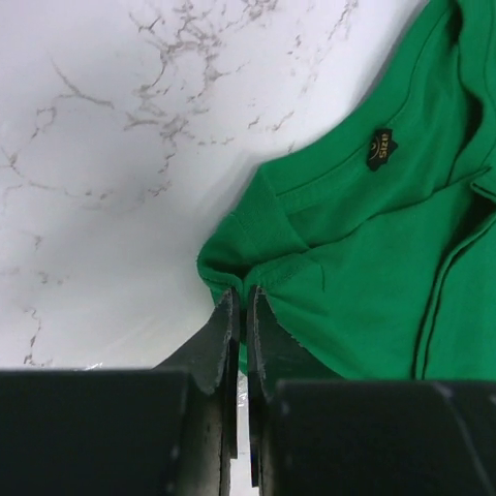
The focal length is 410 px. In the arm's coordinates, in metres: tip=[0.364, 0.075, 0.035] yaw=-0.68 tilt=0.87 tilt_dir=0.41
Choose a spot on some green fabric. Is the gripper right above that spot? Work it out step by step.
Green fabric: pixel (423, 268)
Where the gripper would land: (219, 288)
Error right in the picture ≈ 0.119 m
Error up in the picture ≈ -0.001 m
Picture right, in the arm's axes = (cos(yaw), sin(yaw)) = (cos(-0.68), sin(-0.68)) = (0.778, -0.629)
Picture up, in the arm's axes = (-sin(yaw), cos(yaw)) = (0.629, 0.778)
Move = error right × picture right + error up × picture up = 0.119 × (0.778, -0.629) + (-0.001) × (0.629, 0.778) = (0.092, -0.076) m
Target = tip + move = (0.364, 0.075) + (0.092, -0.076) = (0.456, -0.001) m
Distance to move = √(0.092² + (-0.076)²) = 0.119 m
Lined up (within 0.02 m)? 0.119 ≥ 0.02, so no
